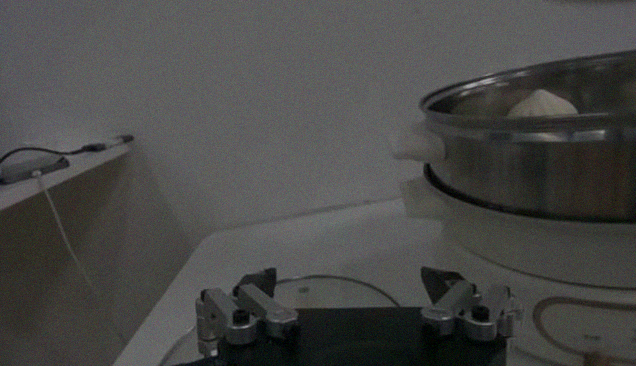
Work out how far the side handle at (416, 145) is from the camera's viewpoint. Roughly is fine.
13 inches

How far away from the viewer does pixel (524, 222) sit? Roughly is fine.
10 inches

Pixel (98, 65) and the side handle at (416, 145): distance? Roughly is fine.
24 inches

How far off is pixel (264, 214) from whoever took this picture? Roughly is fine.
28 inches

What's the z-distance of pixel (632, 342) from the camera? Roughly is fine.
10 inches

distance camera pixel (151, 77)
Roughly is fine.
26 inches

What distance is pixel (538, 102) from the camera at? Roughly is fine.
15 inches

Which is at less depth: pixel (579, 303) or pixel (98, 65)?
pixel (579, 303)

